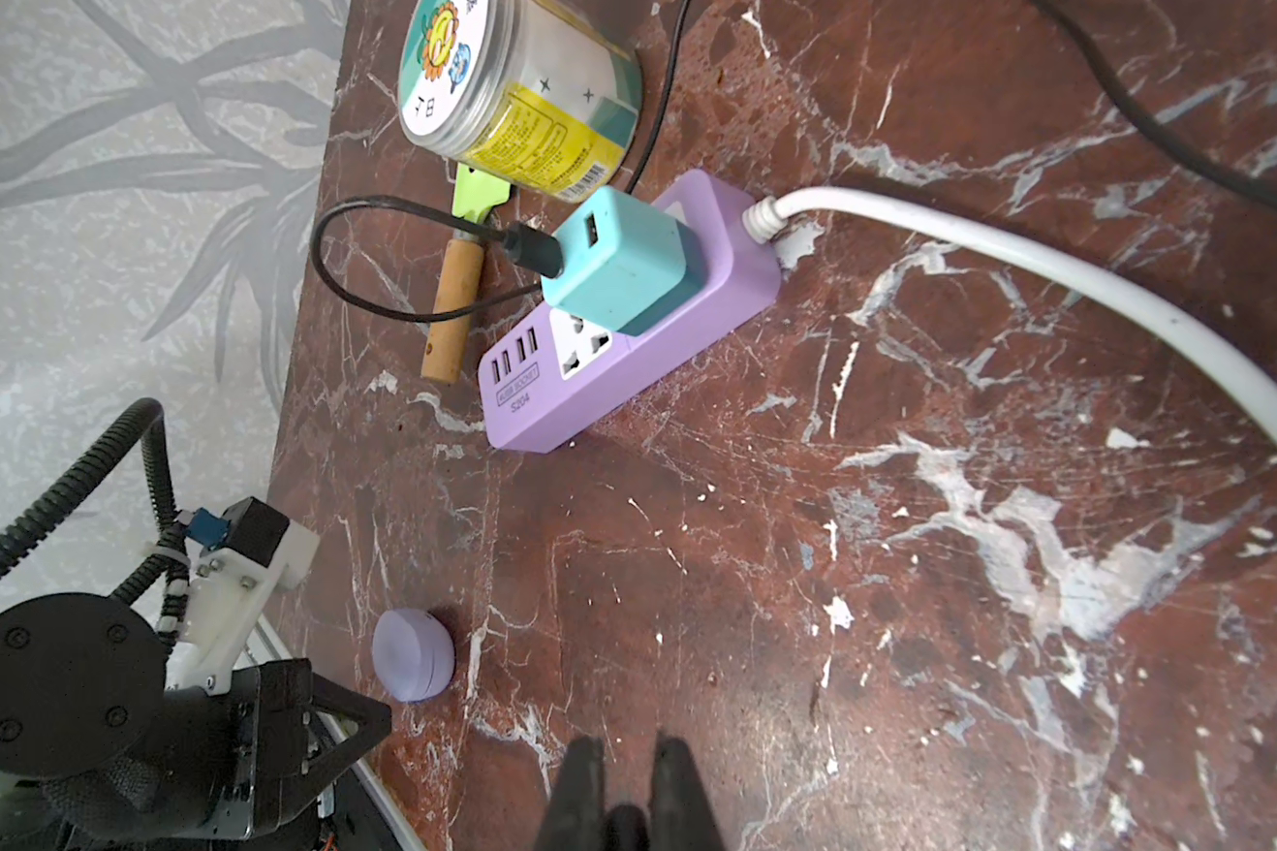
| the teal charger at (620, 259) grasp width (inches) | 2.0 |
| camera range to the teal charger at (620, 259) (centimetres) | 21.1 |
